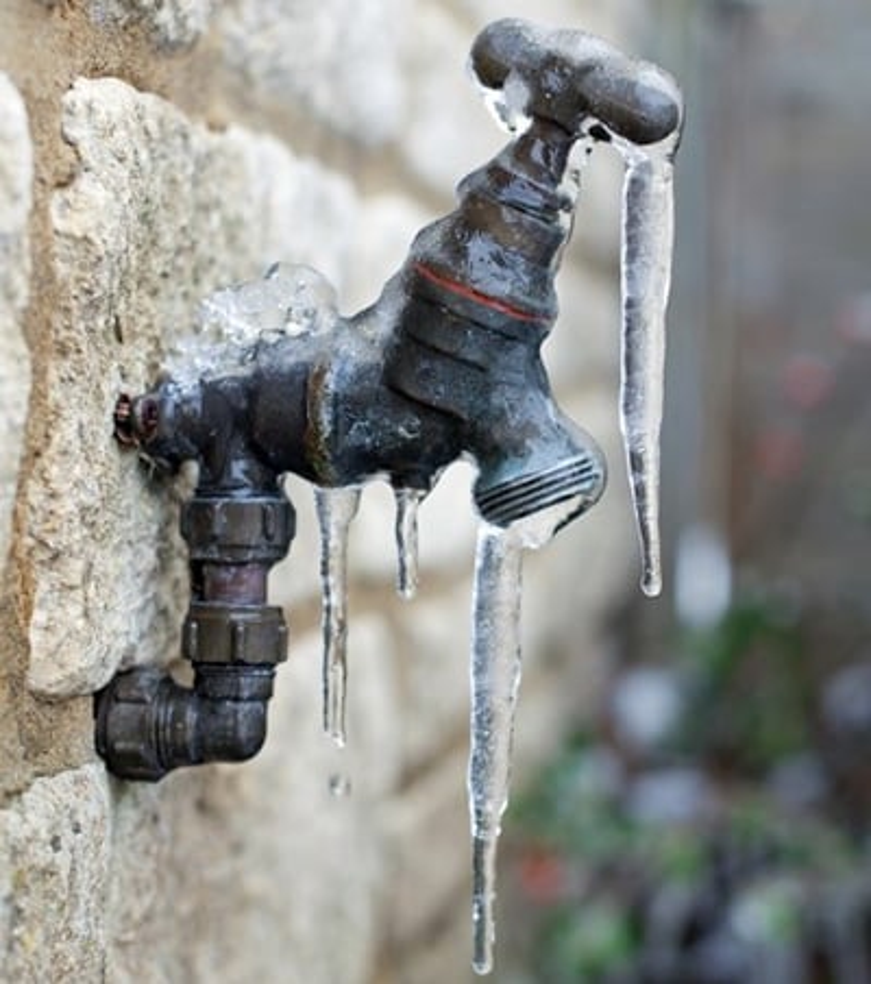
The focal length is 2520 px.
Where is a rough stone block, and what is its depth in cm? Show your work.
Location: (118, 340)
Edge pixels: (57, 693), (192, 127)
Apparent size = √((192 - 57)² + (693 - 127)²) = 582 px
Physical size ≈ 13.3 cm
Distance = focal length × physical size / apparent size = 2520 × 13.3 / 582 = 57.6 cm
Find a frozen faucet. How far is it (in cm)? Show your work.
Location: (406, 406)
Edge pixels: (151, 778), (647, 66)
Apparent size = √((647 - 151)² + (778 - 66)²) = 868 px
Physical size ≈ 19.7 cm
Distance = focal length × physical size / apparent size = 2520 × 19.7 / 868 = 57.2 cm
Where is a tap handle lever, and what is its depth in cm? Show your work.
Location: (575, 81)
Edge pixels: (473, 46), (680, 116)
Apparent size = √((680 - 473)² + (116 - 46)²) = 219 px
Physical size ≈ 4.8 cm
Distance = focal length × physical size / apparent size = 2520 × 4.8 / 219 = 55.2 cm
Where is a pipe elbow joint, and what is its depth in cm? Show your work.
Location: (181, 719)
Edge pixels: (96, 734), (266, 704)
Apparent size = √((266 - 96)² + (734 - 704)²) = 173 px
Physical size ≈ 4.0 cm
Distance = focal length × physical size / apparent size = 2520 × 4.0 / 173 = 58.3 cm
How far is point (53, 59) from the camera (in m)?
0.540
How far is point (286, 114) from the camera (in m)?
0.706
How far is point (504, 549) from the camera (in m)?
0.581
